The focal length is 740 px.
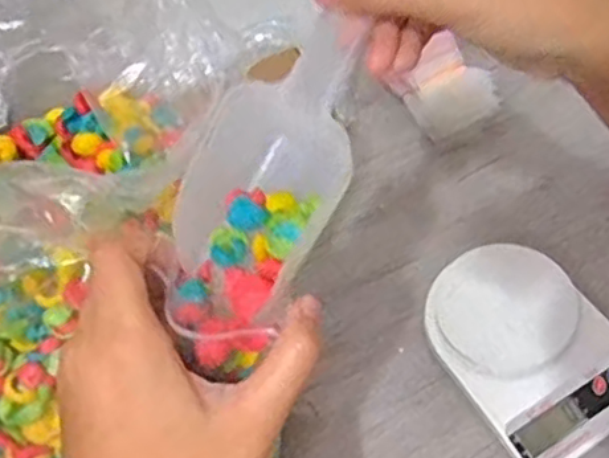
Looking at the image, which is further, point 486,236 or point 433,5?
point 486,236

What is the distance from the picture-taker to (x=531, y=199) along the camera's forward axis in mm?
680

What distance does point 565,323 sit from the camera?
0.57 metres

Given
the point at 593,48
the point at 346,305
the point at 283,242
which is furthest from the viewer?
the point at 346,305

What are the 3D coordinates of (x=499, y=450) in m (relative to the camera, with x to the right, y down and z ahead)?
(0.145, 0.165, 0.539)

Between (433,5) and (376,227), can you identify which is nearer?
(433,5)

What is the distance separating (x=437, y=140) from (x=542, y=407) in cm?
30.3

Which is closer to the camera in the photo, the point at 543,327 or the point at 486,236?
the point at 543,327

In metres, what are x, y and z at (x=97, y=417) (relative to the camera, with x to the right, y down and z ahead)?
(-0.067, 0.062, 0.259)

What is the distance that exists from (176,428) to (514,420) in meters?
0.35

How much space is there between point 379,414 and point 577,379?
15.6 centimetres

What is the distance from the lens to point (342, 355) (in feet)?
2.03

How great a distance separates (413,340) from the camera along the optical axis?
2.007ft

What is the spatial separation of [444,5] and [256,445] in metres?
0.16

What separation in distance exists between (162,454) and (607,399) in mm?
398

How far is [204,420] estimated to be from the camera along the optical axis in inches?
10.23

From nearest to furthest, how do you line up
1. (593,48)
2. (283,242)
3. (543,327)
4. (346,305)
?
(593,48) → (283,242) → (543,327) → (346,305)

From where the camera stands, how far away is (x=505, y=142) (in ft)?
2.35

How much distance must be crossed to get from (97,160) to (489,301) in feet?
1.08

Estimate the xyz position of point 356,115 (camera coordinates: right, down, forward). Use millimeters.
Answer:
(56, -119, 776)

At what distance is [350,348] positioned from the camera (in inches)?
24.46

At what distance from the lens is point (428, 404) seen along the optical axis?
0.58m

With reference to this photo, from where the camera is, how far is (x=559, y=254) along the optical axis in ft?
2.08
